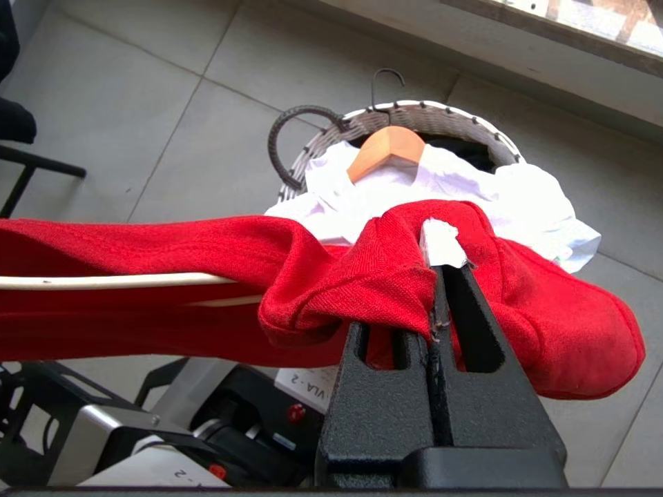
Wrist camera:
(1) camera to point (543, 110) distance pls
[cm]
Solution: 89.8 cm
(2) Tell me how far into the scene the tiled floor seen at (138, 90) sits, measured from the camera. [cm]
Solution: 125.6 cm
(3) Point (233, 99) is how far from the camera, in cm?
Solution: 115.2 cm
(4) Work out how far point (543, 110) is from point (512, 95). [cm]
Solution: 7.3 cm
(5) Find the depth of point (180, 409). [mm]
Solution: 799 mm
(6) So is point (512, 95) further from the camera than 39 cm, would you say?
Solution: yes
